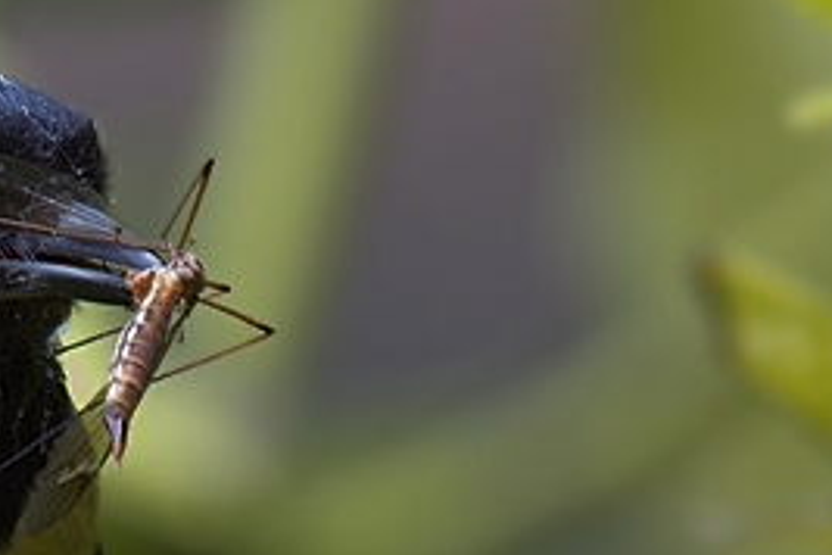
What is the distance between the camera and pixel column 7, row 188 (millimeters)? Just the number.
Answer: 286
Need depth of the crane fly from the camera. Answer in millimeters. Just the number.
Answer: 284
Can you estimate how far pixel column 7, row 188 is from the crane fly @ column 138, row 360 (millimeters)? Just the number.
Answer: 16
